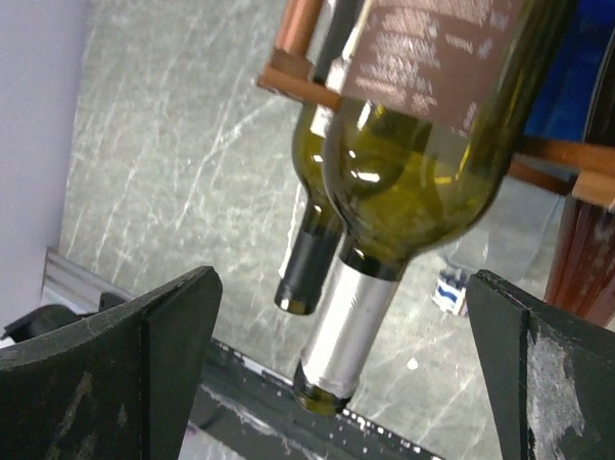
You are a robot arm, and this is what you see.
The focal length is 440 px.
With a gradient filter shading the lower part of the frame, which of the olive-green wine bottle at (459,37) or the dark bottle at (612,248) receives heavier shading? the dark bottle
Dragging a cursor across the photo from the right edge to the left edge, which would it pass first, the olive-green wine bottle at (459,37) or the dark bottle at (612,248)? the dark bottle
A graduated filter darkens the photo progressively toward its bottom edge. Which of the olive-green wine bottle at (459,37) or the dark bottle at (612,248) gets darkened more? the dark bottle
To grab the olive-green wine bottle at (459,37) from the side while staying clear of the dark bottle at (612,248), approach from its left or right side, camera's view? left
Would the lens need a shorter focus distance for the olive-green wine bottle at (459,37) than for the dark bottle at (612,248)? yes
